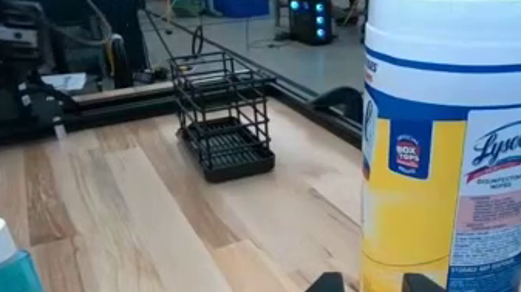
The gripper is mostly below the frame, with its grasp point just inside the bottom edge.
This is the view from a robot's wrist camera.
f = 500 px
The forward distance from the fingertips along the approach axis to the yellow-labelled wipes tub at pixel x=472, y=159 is 145 millimeters.
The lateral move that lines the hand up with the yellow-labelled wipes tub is 62 millimeters right.
